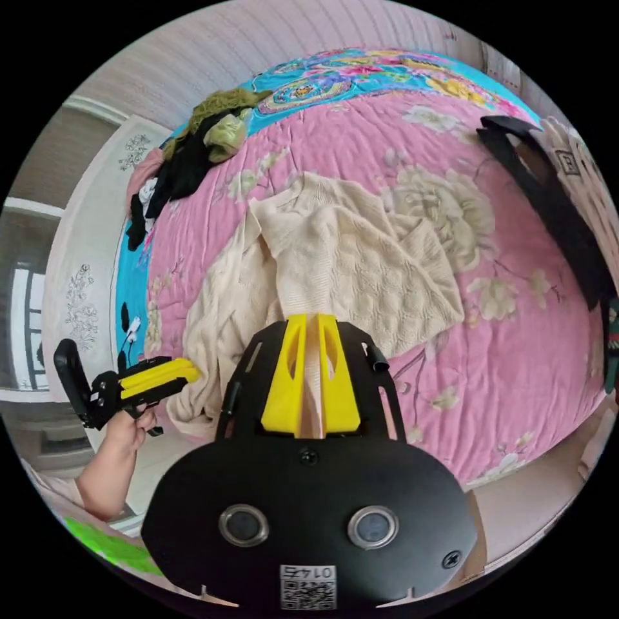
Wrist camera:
[request] i need the depth for the spot at pixel (234, 158)
In centimetres, please. Reply in plain English.
[reply] The camera is separated from the spot at pixel (234, 158) by 32 cm.
[request] i need the depth for the spot at pixel (176, 196)
In centimetres, please. Reply in plain English.
[reply] The camera is separated from the spot at pixel (176, 196) by 39 cm.
[request] i need the depth for the spot at pixel (297, 212)
In centimetres, please. Reply in plain English.
[reply] The camera is separated from the spot at pixel (297, 212) by 22 cm.
[request] i need the depth for the spot at pixel (194, 242)
In centimetres, please. Reply in plain English.
[reply] The camera is separated from the spot at pixel (194, 242) by 31 cm.
[request] i need the depth for the spot at pixel (261, 408)
In centimetres, please. Reply in plain English.
[reply] The camera is separated from the spot at pixel (261, 408) by 6 cm.
[request] i need the depth for the spot at pixel (423, 275)
In centimetres, please. Reply in plain English.
[reply] The camera is separated from the spot at pixel (423, 275) by 16 cm.
